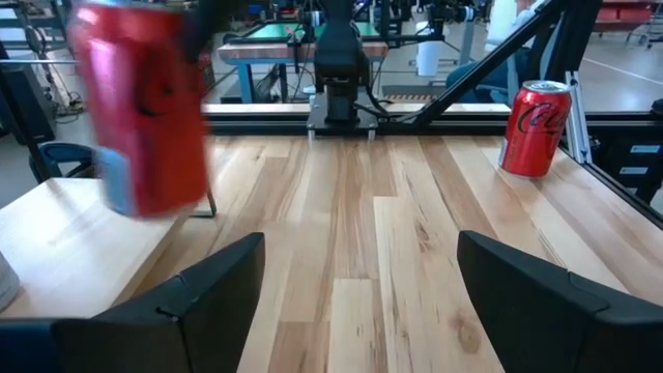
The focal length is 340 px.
Tell me the distance from the viewpoint to the point at (561, 88). Answer in cm. No need to be exact. Digits only. 42
What depth does the camera see the point at (498, 117) at? Answer in cm. No need to be exact. Digits only. 63
For this image, determine the depth of the point at (637, 292). Answer in cm. No need to be exact. Digits only. 30
Is the point at (492, 87) less than 500 centimeters from the camera? Answer yes or no. yes
How far away from the viewer does the point at (42, 107) sit? Answer in cm. No need to be exact. Digits only. 284
